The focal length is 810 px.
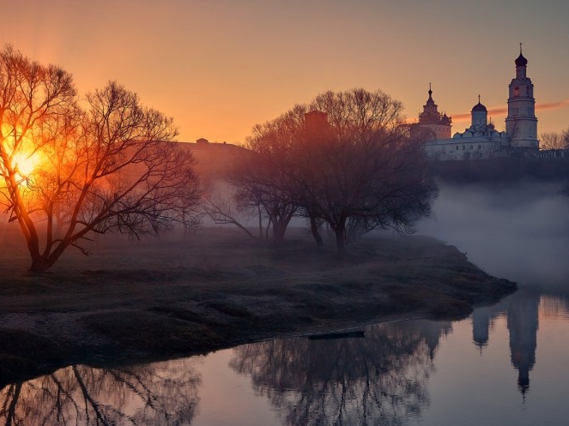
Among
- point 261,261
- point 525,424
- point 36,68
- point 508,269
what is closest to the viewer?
point 525,424

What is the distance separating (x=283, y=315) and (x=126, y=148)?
469 inches

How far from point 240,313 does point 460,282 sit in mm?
19145

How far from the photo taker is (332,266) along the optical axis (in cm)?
5492

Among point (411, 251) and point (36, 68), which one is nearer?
point (36, 68)

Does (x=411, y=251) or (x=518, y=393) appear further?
(x=411, y=251)

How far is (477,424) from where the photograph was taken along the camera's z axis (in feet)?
66.6

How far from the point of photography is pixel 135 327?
95.8ft

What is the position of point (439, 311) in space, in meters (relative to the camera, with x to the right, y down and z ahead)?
(7.56, 4.81, 39.30)

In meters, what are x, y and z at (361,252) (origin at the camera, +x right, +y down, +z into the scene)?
(5.91, 3.02, 61.81)

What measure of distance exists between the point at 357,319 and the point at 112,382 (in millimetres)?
14717

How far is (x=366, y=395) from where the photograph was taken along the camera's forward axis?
23.8 meters

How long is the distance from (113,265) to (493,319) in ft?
68.1

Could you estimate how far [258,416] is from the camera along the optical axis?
21.4 m

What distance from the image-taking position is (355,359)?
28630 mm

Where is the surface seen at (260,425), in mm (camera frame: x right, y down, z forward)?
(-604, 5358, 20405)

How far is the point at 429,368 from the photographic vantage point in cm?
2732

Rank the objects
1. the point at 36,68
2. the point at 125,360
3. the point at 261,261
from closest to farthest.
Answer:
the point at 125,360, the point at 36,68, the point at 261,261

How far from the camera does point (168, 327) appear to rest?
2999cm

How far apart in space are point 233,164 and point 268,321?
1675 inches

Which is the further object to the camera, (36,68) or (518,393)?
(36,68)

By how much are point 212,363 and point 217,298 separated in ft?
23.7

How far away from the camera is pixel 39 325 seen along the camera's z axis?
91.3 feet
